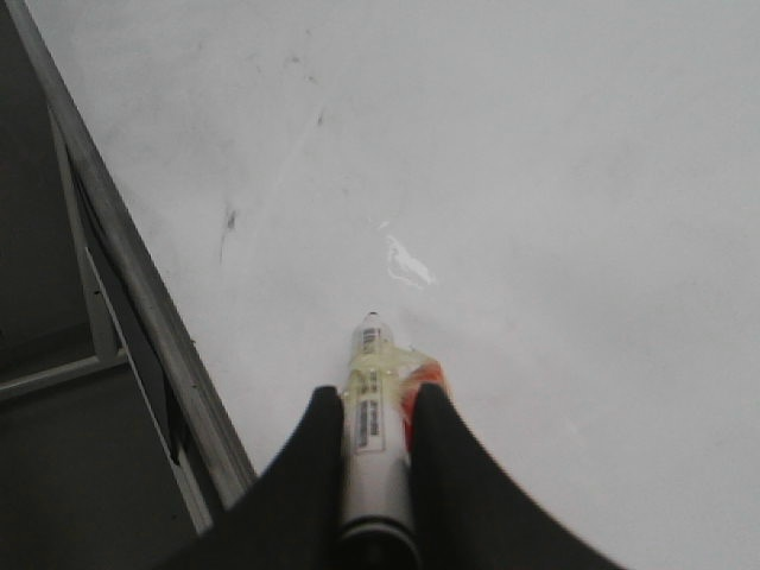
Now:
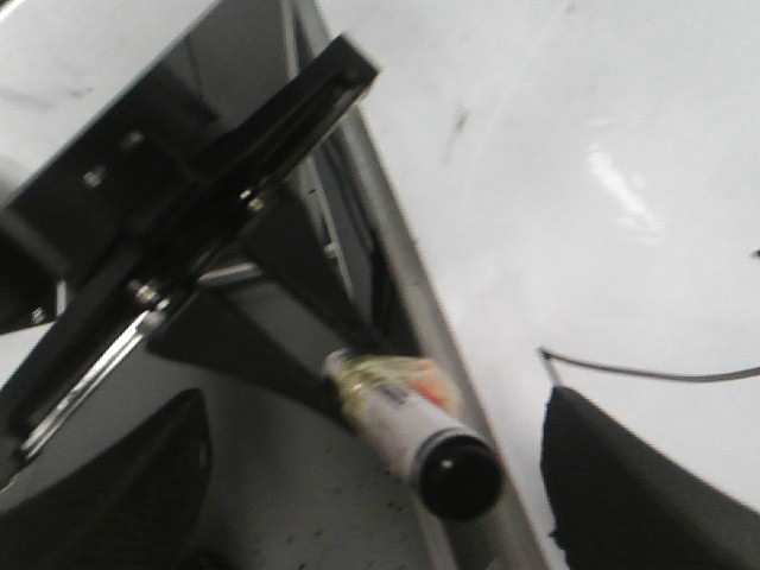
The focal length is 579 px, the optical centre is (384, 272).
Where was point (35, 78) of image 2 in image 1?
moved
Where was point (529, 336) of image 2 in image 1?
hidden
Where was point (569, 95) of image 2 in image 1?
[328, 194]
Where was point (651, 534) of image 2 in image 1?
on the gripper
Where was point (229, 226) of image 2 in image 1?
moved
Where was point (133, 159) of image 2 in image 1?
moved
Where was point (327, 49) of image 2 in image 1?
moved
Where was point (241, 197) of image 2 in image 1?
moved
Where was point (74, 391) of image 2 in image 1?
moved
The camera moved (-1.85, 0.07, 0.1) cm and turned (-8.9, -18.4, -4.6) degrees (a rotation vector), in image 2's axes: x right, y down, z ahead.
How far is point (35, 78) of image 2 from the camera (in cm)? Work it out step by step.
Same point in image 1: it moved, so can't triangulate
Depth by eye: about 10.8 cm
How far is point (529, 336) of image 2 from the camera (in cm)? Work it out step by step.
Same point in image 1: hidden, so can't triangulate
Depth by eye: about 27.0 cm
